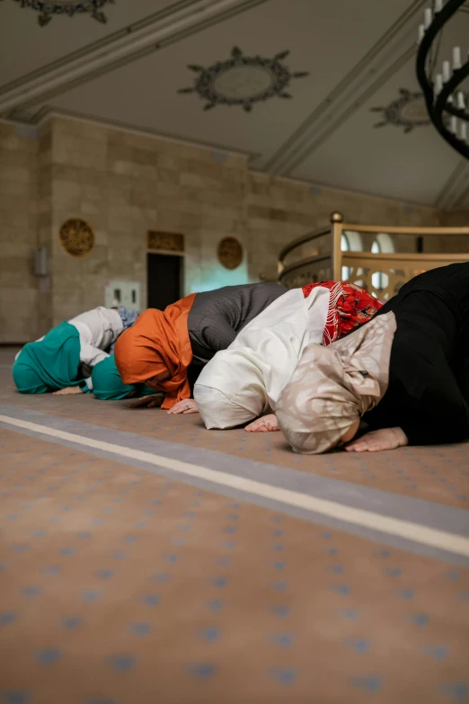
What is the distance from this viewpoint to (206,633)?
68 centimetres

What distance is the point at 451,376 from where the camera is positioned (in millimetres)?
1508

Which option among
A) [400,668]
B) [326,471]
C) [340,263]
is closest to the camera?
[400,668]

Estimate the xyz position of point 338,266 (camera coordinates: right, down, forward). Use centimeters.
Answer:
(60, -49, 330)

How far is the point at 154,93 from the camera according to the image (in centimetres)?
754

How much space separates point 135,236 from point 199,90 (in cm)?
224

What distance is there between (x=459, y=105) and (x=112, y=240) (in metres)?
5.07

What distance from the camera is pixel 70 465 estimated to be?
4.68ft

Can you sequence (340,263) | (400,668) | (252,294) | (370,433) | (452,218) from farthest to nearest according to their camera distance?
1. (452,218)
2. (340,263)
3. (252,294)
4. (370,433)
5. (400,668)

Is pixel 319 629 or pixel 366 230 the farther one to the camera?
pixel 366 230

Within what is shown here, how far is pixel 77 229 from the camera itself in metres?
8.03

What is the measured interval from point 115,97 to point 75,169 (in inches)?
44.9

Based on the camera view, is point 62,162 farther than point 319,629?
Yes

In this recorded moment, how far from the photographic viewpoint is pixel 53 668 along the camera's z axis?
0.62 metres

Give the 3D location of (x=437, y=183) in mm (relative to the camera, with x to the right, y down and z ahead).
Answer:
(3969, -3292, 11281)

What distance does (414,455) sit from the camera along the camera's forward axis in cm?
150

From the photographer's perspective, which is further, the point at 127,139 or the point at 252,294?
the point at 127,139

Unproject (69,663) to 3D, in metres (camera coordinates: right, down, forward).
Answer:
(-0.18, 0.34, 0.63)

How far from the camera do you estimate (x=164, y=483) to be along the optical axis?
49.6 inches

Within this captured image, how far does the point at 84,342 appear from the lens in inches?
122

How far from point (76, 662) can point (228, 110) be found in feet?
27.6

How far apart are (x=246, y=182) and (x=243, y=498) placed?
9105 mm

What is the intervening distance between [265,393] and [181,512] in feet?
2.83
